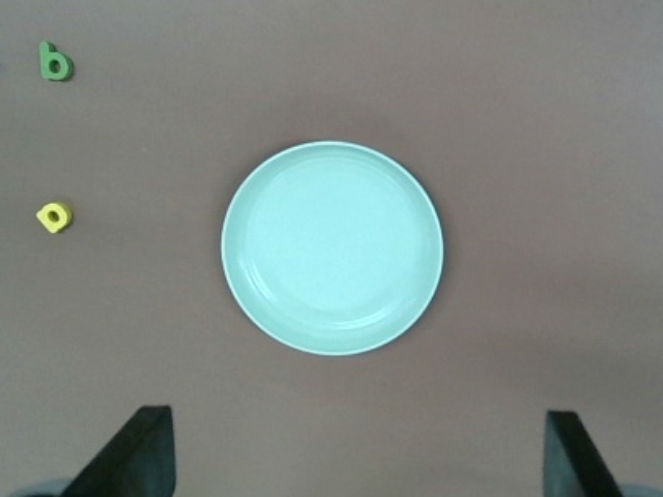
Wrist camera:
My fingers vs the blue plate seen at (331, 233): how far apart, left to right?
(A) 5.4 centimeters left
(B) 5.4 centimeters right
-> A
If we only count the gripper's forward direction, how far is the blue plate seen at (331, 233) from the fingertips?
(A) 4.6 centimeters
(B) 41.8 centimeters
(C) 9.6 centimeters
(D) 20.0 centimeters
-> B
